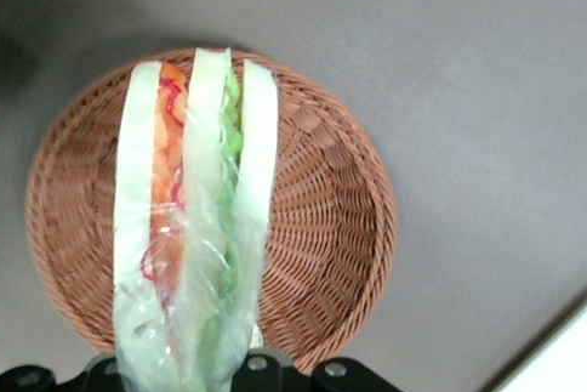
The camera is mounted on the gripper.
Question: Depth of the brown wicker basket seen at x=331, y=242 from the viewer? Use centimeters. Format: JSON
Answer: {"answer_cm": 41.4}

